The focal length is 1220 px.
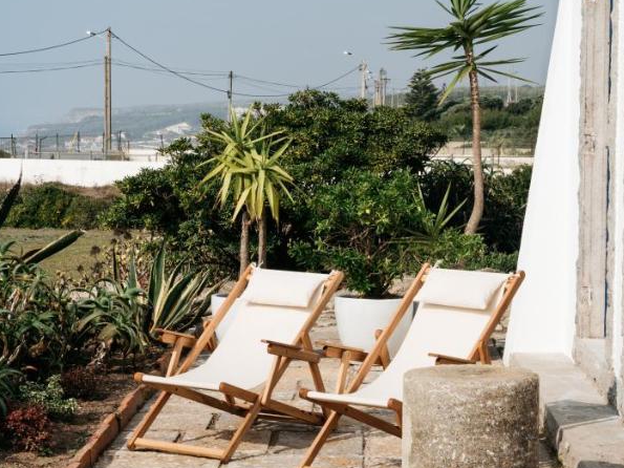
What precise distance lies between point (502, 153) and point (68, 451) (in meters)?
29.2

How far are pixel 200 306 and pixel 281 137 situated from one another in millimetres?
4696

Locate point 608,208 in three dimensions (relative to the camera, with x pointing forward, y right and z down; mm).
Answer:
(6332, 1556, -132)

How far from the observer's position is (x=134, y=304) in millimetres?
7908

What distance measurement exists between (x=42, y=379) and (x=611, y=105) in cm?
339

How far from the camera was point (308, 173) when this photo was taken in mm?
11870

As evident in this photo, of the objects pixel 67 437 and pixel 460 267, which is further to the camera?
pixel 460 267

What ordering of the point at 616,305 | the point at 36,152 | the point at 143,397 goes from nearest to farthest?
1. the point at 616,305
2. the point at 143,397
3. the point at 36,152

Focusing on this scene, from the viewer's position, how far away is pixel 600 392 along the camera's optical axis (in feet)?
20.1

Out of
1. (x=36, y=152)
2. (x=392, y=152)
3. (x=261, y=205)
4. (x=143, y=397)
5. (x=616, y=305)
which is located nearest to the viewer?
(x=616, y=305)

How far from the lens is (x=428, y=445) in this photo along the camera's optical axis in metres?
4.48

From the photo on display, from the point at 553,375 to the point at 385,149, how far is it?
24.4 ft

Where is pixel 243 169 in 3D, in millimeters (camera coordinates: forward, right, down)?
(9131, -505, -481)

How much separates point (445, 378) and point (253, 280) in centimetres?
223

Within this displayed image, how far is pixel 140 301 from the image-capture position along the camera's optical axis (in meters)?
7.95

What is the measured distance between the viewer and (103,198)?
29.0 meters

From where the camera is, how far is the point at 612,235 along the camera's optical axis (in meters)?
5.94

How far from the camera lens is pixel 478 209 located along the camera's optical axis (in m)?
11.4

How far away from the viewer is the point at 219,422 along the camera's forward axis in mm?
6495

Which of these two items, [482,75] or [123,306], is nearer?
[123,306]

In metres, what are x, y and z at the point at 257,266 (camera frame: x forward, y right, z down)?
(6.73, -0.29, 0.17)

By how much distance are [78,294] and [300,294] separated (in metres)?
3.13

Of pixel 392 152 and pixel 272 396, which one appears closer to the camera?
pixel 272 396
